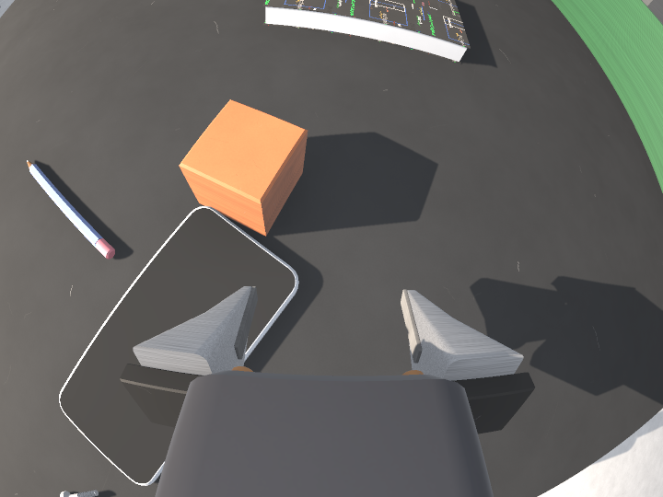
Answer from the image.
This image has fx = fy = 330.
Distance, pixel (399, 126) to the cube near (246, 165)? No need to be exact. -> 129 mm
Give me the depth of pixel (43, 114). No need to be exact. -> 188 mm
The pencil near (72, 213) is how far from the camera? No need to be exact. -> 164 mm
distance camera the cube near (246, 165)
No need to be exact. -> 146 mm
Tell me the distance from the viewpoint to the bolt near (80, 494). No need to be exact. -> 116 mm
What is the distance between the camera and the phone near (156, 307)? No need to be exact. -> 158 mm
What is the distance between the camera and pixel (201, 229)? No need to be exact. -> 174 mm
